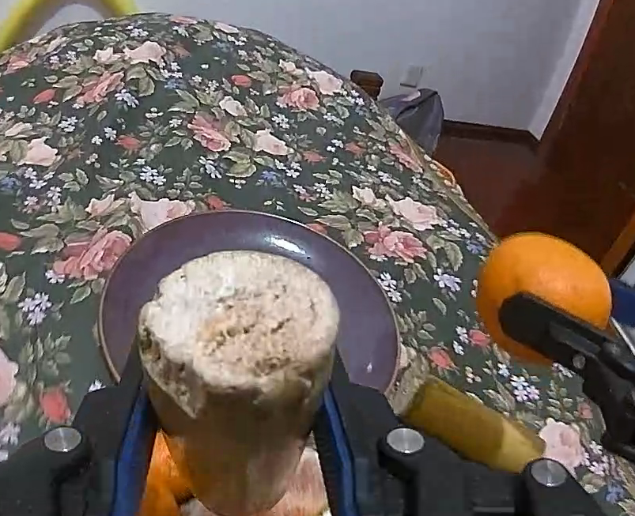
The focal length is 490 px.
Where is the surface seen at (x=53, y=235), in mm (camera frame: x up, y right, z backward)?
(16, -201, -333)

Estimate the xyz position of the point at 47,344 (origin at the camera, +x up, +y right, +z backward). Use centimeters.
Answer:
(-5.4, -15.6, -25.2)

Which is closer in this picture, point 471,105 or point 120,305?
point 120,305

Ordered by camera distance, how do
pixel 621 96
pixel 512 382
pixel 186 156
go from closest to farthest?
pixel 512 382 → pixel 186 156 → pixel 621 96

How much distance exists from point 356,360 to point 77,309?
0.18 meters

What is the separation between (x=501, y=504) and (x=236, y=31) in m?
0.73

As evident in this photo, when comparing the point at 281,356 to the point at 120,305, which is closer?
the point at 281,356

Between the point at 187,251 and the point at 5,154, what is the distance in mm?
249

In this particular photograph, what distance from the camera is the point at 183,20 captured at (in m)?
0.62

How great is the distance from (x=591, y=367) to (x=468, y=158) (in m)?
2.03

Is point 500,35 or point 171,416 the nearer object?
point 171,416

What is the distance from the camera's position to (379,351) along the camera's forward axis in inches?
12.60

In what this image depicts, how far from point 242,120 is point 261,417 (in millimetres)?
488

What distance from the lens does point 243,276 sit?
0.10m

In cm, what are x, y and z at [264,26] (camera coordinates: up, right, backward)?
(75.8, -15.5, -146.2)

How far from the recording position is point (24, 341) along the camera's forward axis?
0.25 metres

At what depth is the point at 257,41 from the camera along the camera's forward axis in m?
0.67

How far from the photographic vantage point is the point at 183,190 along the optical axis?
0.41 metres

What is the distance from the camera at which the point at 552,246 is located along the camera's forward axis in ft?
0.62

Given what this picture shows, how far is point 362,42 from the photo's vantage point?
5.375 feet

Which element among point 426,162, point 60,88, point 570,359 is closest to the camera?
point 570,359

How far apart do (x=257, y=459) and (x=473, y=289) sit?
368 mm

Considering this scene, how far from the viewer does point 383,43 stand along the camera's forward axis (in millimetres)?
1672
